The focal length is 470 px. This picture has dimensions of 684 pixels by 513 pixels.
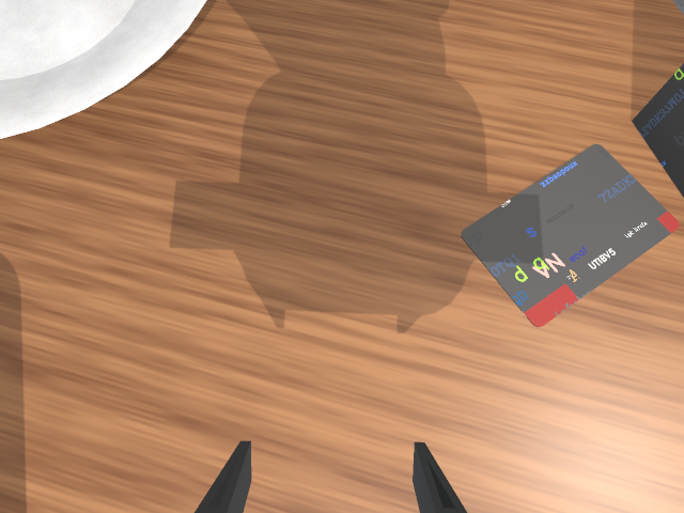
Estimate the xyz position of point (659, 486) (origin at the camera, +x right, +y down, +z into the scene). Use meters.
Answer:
(0.121, 0.088, 0.178)

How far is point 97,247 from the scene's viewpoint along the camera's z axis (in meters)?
0.219

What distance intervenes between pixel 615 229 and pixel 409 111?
112mm

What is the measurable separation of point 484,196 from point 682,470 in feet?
0.441

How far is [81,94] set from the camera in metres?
0.227

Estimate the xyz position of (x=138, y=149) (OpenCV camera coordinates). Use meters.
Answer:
(-0.103, -0.054, 0.237)

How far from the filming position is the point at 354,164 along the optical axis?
23.0cm

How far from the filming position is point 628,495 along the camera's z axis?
17.7 centimetres

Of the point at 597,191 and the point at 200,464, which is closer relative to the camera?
the point at 200,464

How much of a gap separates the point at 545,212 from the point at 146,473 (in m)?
0.205

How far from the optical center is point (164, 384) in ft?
0.645

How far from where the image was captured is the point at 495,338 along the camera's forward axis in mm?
199

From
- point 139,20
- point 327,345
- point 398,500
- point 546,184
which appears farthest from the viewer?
point 139,20

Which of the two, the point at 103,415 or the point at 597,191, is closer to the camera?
the point at 103,415

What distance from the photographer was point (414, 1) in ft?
0.866

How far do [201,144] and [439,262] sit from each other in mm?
132

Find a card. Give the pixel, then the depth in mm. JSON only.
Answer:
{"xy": [568, 233], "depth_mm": 213}

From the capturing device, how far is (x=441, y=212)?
0.719 ft
